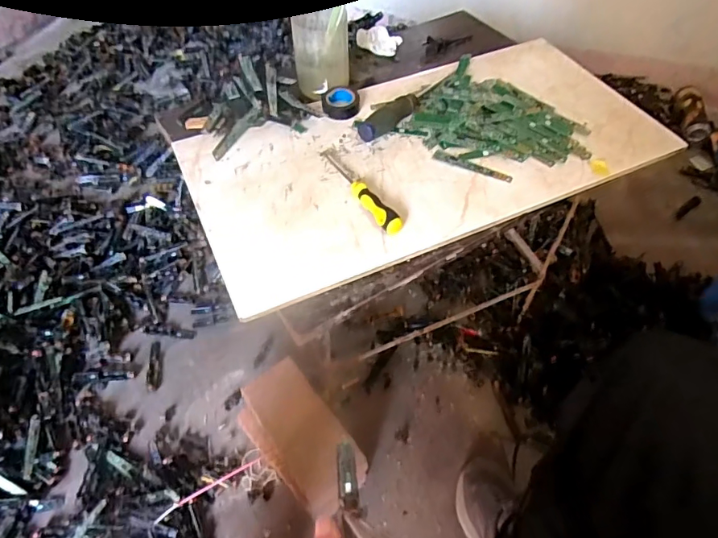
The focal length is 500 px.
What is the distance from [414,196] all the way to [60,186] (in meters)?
0.946

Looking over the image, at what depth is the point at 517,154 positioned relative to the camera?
23.76 inches

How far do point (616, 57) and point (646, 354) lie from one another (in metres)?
1.134

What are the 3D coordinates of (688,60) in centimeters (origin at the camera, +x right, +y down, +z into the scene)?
(81.2, -51.5, 122.1)

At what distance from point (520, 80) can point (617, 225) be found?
0.537 meters

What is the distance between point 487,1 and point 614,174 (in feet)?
2.974

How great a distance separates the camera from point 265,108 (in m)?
0.629

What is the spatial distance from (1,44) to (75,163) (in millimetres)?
571

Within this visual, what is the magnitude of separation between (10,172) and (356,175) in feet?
3.269

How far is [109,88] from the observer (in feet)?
4.387

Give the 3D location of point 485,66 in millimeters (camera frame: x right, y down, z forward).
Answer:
(183, -292, 715)

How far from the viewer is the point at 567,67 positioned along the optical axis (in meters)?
0.721

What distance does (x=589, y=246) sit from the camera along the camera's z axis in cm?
103.3

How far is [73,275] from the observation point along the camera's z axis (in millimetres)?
960

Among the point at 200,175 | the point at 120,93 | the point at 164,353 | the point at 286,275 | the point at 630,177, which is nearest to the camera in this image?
the point at 286,275

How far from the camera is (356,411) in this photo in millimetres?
857

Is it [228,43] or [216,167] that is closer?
[216,167]

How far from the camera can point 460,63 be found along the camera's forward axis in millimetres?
708

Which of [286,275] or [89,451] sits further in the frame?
[89,451]

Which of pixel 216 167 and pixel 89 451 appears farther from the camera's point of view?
pixel 89 451

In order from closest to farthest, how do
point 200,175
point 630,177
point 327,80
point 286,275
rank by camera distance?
point 286,275
point 200,175
point 327,80
point 630,177

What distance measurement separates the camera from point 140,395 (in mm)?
865

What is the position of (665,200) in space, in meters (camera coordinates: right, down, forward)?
(0.679, -0.151, 1.098)
